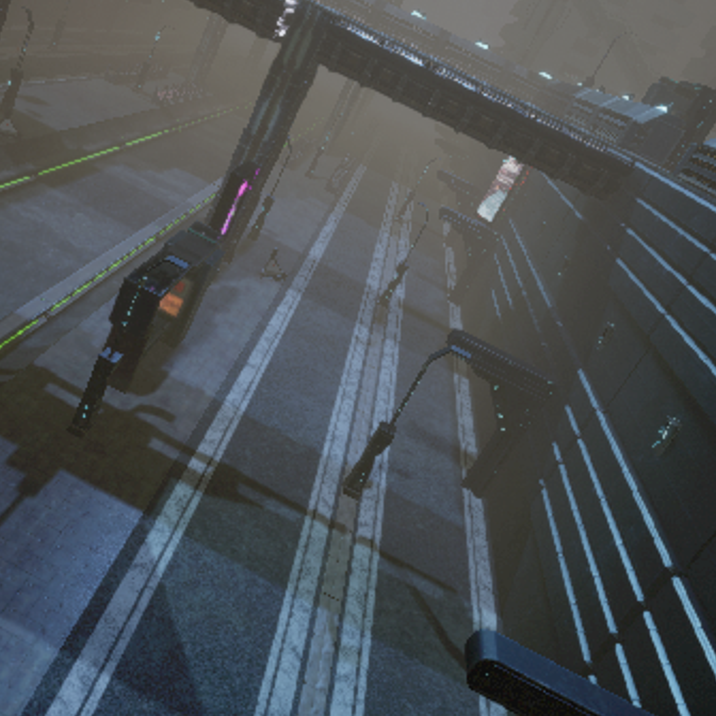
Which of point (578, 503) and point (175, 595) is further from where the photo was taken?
point (578, 503)

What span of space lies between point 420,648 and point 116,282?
1710 centimetres

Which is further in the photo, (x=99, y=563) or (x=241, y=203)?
(x=241, y=203)

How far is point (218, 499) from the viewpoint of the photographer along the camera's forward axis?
1871 cm

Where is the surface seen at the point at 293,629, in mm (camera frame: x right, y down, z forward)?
(-1577, 5869, 16729)

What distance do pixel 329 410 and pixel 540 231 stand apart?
14.5m

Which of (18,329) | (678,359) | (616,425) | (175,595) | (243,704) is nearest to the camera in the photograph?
(243,704)

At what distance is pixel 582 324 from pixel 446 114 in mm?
8823

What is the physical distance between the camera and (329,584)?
18.3m

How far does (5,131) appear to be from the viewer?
30.6m

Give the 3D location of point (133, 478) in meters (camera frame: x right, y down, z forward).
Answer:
(-5.79, 2.90, 17.75)

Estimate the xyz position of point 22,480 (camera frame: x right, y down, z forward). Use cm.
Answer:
(-784, 272, 1596)

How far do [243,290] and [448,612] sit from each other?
15299 mm

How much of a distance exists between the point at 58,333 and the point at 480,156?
150 ft

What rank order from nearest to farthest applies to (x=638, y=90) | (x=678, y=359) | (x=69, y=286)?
(x=678, y=359)
(x=69, y=286)
(x=638, y=90)

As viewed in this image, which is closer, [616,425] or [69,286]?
[616,425]

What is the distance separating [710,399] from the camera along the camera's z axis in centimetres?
1532

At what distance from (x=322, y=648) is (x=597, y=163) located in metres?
18.1

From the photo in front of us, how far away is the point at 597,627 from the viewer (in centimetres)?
1596

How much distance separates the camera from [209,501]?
18484 mm

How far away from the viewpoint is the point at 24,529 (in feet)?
49.4

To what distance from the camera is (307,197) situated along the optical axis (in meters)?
45.8

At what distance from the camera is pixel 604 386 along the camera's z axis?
20.4m
